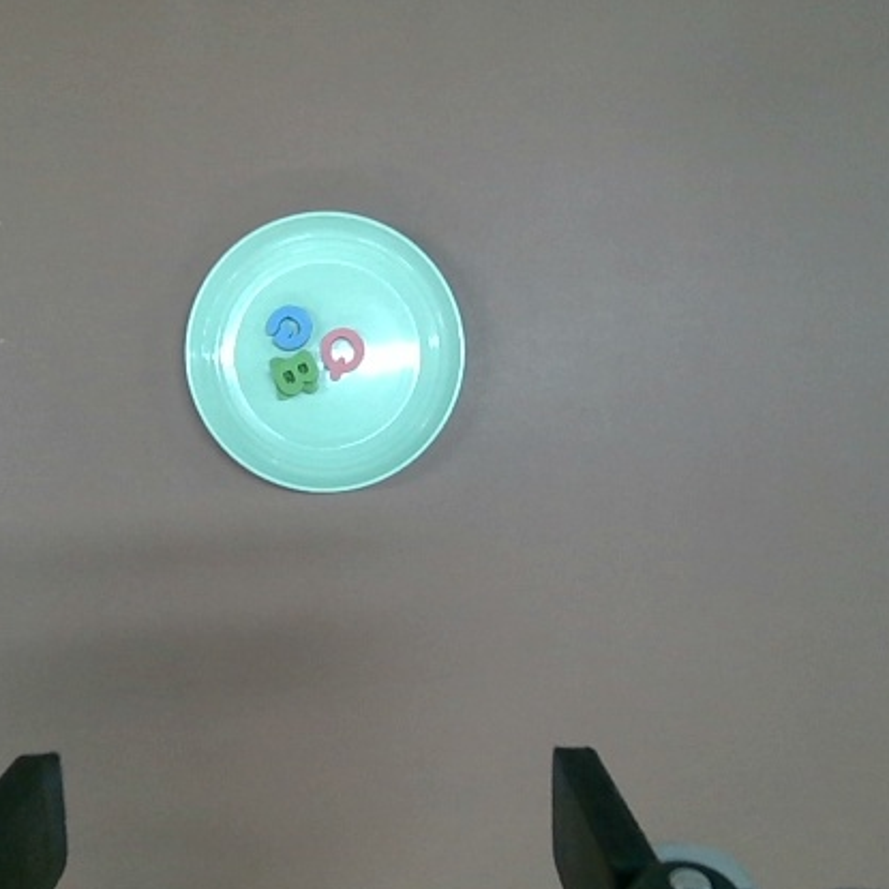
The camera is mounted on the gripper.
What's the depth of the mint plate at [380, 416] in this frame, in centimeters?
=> ~60.5 cm
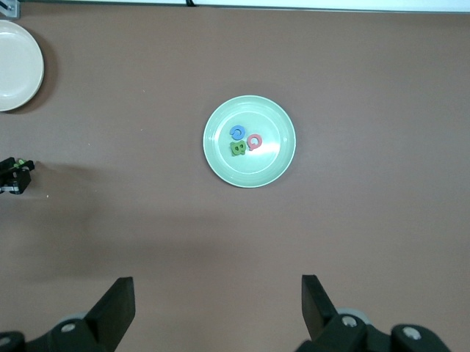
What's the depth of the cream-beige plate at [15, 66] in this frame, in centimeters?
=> ~62.9 cm
